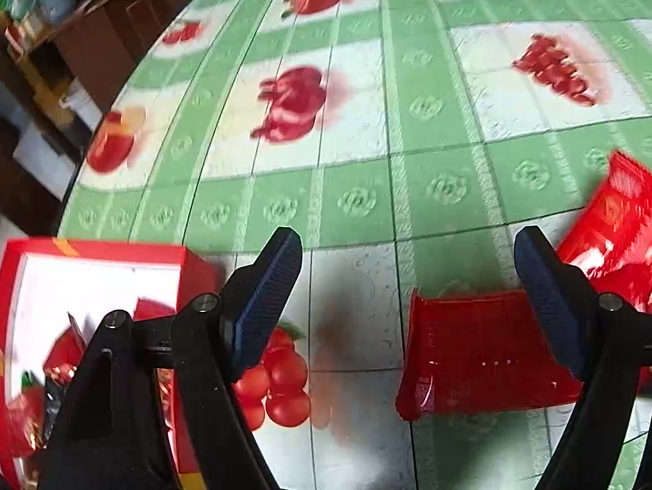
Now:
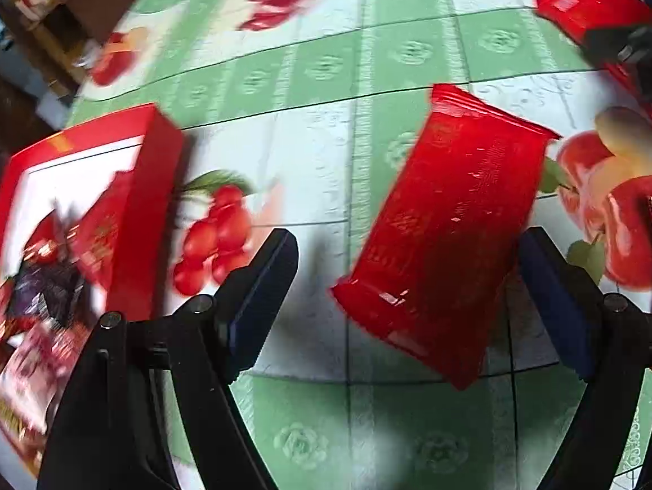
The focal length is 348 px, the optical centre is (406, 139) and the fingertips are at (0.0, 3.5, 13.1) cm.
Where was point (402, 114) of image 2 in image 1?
[445, 262]
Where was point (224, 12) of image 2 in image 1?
[234, 110]
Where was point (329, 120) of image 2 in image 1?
[371, 265]
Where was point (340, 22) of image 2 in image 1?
[366, 144]
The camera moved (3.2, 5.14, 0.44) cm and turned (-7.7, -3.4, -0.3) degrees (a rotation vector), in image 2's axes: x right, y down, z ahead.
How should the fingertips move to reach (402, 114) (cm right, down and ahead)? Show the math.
Match in image 1: (445, 262)
Lens distortion: small
With the camera's turn undone = (445, 262) rotated by (7.7, 3.4, 0.3) degrees = (464, 212)
Parallax in y = 212 − 114 = 98 px
Pixels from centre = 212 − 139 = 73 px
Depth = (focal length × move down − pixels from centre × move ahead) / parallax = (348 × 5.14 − 73 × 0.44) / 98 = (1788.72 − 32.12) / 98 = 1756.6 / 98 = 17.9 cm
Right of the camera = (x − centre x) × depth / focal length = (402 − 406) × 17.9 / 348 = -0.2 cm
Down from the camera = (y − centre y) × depth / focal length = (114 − 139) × 17.9 / 348 = -1.3 cm
Offset = (right, down, depth) − fingertips = (-0.2, -1.3, 17.9) − (0.0, 3.5, 13.1) = (-0.2, -4.8, 4.8) cm
Between the fingers? no
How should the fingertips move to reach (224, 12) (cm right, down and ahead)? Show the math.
Match in image 1: (234, 110)
Lens distortion: too large to triangulate
Depth by eye ≈ 26.6 cm
Right of the camera ≈ -16.2 cm
Down from the camera ≈ -11.3 cm
Offset = (right, down, depth) − fingertips = (-16.2, -11.3, 26.6) − (0.0, 3.5, 13.1) = (-16.2, -14.8, 13.5) cm
Between the fingers? no
